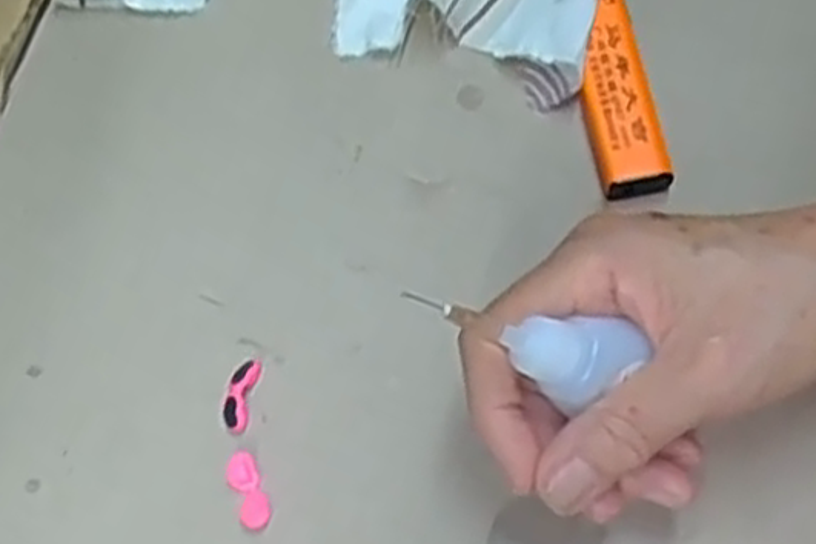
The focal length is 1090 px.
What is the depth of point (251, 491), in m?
0.34
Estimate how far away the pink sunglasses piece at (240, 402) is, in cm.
35.4
